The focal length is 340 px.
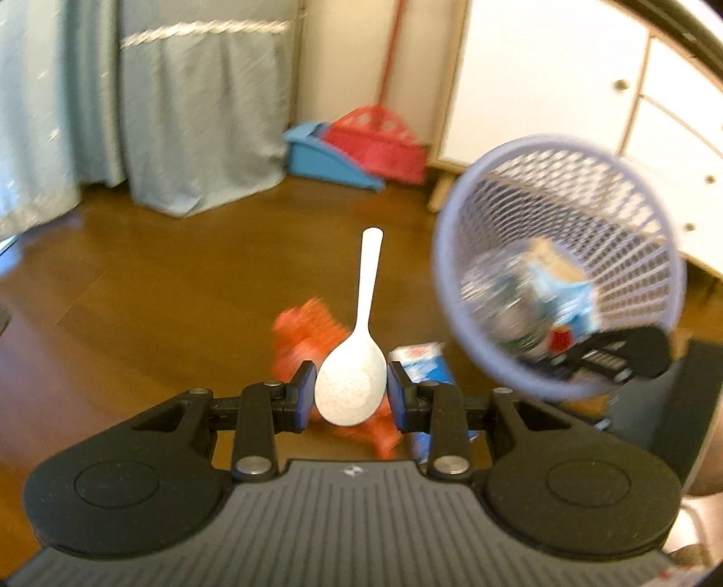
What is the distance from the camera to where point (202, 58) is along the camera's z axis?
1.486 feet

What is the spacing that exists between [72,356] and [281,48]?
671 mm

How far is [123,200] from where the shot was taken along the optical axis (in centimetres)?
63.2

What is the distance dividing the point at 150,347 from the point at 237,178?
43.1 centimetres

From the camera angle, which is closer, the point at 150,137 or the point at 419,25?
the point at 150,137

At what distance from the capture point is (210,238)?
549 mm

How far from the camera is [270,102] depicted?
61.0 centimetres

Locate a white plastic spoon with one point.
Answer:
(356, 361)

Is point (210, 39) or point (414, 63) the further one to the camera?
point (414, 63)

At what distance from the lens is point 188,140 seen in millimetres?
525

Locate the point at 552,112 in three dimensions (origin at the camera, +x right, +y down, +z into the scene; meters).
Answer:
(0.377, -0.339, 0.496)

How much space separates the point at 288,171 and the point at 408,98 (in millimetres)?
371

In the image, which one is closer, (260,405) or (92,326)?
(260,405)

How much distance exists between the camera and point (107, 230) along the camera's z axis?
533 mm

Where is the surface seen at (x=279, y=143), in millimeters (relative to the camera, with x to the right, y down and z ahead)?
(-173, -329, 693)

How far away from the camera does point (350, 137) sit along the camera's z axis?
792mm

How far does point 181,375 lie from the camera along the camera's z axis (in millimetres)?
337

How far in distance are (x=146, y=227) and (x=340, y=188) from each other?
439 millimetres
